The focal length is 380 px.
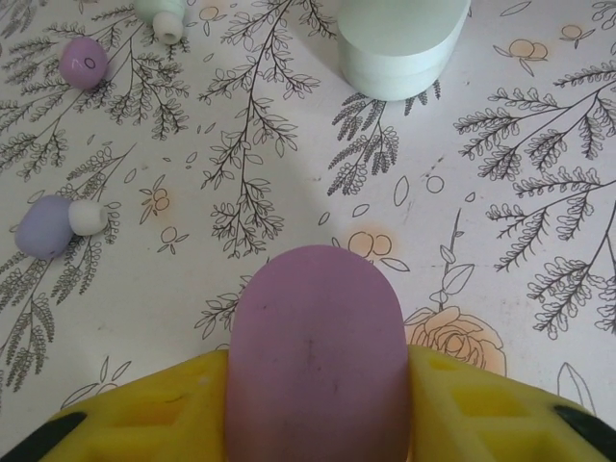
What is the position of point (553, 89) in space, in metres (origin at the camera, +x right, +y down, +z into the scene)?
(0.087, -0.051, 0.132)

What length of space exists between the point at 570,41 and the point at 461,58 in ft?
0.132

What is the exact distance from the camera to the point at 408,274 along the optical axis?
0.368 ft

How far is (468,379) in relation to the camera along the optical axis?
7.0cm

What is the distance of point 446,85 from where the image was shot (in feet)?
0.454

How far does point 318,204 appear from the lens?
0.409 feet

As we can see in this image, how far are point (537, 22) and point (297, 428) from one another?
0.550ft

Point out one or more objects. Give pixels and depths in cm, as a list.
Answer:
- mint case (399, 43): 11.8 cm
- purple case (316, 318): 8.3 cm
- earbuds (53, 223): 11.8 cm

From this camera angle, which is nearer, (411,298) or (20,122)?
(411,298)

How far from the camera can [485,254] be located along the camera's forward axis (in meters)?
0.112

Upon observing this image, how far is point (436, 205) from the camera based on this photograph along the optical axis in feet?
0.393

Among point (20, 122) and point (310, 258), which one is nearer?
point (310, 258)

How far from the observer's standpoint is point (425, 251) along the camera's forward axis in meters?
0.114

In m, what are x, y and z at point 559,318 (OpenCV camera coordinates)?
(0.069, 0.024, 0.103)

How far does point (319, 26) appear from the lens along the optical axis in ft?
0.517

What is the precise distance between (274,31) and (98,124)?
8.3cm

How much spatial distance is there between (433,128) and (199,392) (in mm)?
111
